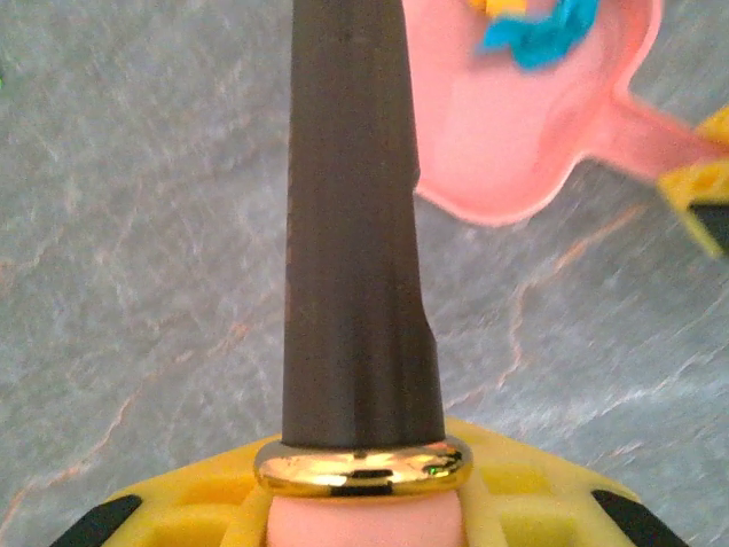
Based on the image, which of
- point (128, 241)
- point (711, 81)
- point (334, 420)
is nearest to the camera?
point (334, 420)

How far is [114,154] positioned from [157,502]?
28.4 cm

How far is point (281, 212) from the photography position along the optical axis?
27.1 centimetres

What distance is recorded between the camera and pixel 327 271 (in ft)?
0.218

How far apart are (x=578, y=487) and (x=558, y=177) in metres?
0.188

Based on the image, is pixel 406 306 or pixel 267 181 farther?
pixel 267 181

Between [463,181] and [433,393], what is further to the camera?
[463,181]

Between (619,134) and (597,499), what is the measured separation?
19.5cm

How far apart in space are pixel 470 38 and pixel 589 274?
14.4 centimetres

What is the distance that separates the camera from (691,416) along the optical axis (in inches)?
9.43

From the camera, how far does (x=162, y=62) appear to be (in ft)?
0.913

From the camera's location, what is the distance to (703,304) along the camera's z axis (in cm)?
23.6

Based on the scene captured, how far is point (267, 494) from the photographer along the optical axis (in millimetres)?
62

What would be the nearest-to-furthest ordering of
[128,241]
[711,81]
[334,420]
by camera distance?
[334,420] < [711,81] < [128,241]

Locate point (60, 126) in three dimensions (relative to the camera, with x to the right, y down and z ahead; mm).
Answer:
(-201, -97, 292)

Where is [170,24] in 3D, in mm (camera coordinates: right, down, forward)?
(-121, -155, 276)

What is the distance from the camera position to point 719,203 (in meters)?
0.160

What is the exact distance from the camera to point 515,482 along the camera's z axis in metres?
0.068

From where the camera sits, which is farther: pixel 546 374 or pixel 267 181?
pixel 267 181

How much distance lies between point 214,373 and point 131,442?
7.9cm

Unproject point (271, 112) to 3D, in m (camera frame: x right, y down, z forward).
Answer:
(-0.056, -0.096, 0.269)

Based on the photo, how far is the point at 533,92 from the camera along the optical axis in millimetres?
241

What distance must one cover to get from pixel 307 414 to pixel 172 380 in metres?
0.260
